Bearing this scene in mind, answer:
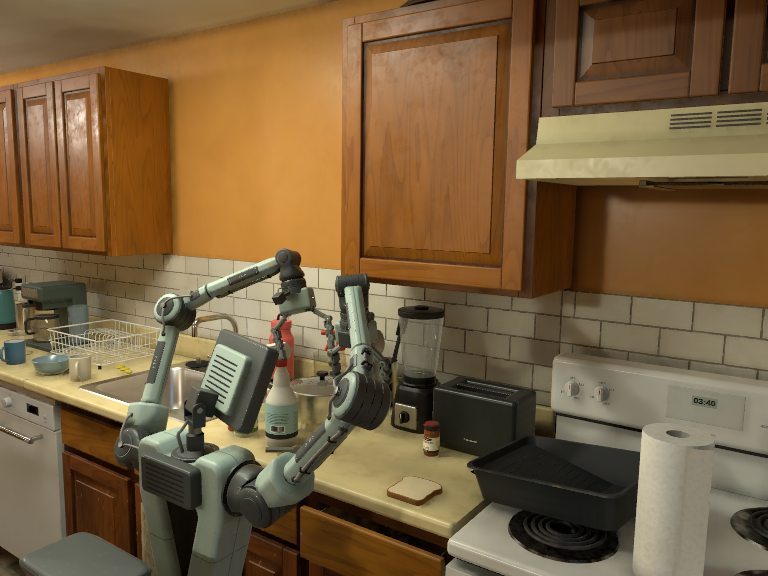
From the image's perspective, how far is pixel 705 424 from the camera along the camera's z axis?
5.046ft

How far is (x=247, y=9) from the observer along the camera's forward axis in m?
2.304

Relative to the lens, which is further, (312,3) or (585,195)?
(312,3)

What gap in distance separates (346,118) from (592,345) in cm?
96.2

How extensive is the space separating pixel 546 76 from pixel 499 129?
0.161 metres

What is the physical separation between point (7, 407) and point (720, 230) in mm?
2620

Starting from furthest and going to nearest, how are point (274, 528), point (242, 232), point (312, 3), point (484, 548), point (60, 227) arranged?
point (60, 227) → point (242, 232) → point (312, 3) → point (274, 528) → point (484, 548)

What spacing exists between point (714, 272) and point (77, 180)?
2401 mm

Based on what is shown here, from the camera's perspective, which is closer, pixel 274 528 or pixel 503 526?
pixel 503 526

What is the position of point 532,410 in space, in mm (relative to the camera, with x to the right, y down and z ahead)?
(415, 342, 1761)

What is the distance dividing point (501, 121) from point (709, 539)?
1.045m

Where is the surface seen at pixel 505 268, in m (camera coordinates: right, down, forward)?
(0.304, -0.049, 1.575)

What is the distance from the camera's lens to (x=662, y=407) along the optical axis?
1591 mm

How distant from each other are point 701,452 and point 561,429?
0.702 meters

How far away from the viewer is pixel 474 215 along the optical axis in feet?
5.283

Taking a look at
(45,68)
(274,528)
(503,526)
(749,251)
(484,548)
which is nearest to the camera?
(484,548)

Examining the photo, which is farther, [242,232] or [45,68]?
[45,68]

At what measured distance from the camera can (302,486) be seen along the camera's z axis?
121.2 cm

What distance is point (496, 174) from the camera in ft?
5.154

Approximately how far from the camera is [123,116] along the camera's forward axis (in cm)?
257.4

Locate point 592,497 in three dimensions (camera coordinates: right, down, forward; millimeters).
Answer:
(420, 422, 1269)

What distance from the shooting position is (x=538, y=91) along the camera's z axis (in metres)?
1.505

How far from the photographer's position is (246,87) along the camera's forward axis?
2.479 meters
